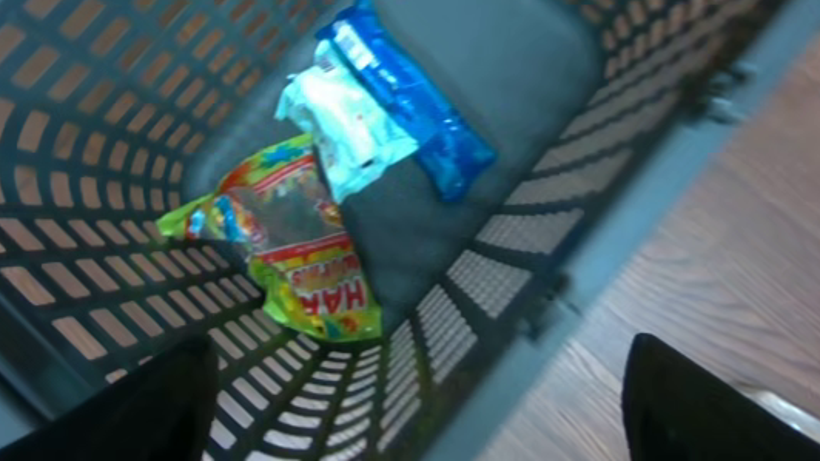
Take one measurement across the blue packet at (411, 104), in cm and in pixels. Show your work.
Actual span: about 18.1 cm
Edge pixels: (339, 13), (472, 181)
Span in pixels = sqrt((472 - 339)^2 + (181 - 13)^2) = 214 px
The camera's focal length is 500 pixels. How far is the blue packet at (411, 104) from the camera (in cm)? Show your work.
Depth = focal length * actual span / span in pixels = 500 * 18.1 / 214 = 42.3 cm
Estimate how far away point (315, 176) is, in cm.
38.9
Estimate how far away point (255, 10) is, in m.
0.375
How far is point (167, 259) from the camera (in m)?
0.342
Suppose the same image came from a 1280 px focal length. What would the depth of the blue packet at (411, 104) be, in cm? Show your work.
Depth = focal length * actual span / span in pixels = 1280 * 18.1 / 214 = 108.3 cm
